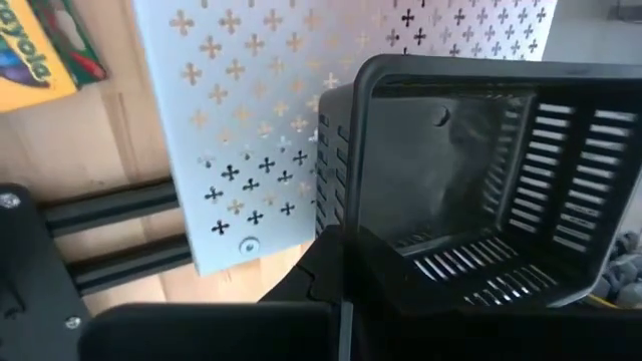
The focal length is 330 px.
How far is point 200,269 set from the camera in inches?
5.66

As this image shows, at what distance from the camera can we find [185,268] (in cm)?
27.0

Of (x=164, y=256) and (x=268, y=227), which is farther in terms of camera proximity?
(x=164, y=256)

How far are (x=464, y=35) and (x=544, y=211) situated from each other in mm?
106

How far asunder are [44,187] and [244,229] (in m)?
0.170

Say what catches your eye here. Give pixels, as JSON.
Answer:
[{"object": "black mesh basket", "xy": [466, 191]}]

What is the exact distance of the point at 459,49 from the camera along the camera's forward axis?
6.40 inches

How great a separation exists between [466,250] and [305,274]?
144 mm

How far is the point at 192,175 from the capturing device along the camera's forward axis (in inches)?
4.92

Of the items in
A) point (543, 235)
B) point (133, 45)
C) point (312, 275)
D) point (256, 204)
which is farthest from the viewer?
point (133, 45)

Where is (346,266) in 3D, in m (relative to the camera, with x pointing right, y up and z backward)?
(0.008, -0.024, -0.091)

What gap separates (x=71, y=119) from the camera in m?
0.211

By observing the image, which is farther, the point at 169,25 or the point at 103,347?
the point at 169,25

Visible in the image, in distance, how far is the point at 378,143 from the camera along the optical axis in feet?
0.508

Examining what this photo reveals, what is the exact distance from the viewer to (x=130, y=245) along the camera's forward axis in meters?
0.248

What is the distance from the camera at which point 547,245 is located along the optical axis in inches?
7.03

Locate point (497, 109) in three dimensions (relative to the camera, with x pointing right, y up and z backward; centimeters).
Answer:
(9.8, 4.0, -17.6)

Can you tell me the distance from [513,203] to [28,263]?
309mm
